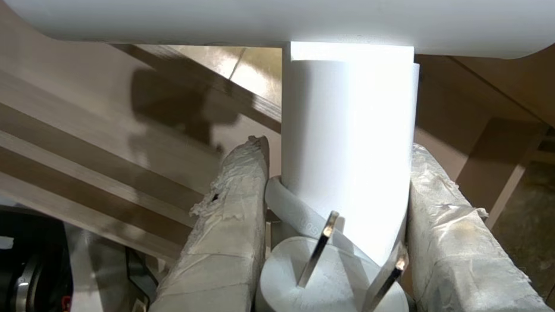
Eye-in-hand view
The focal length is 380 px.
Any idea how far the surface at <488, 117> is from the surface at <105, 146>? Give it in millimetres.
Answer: 642
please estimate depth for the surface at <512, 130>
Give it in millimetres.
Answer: 615
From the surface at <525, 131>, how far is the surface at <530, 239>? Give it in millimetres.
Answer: 189
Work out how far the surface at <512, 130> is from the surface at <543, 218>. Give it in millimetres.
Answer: 160
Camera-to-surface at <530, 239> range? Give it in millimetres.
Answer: 617
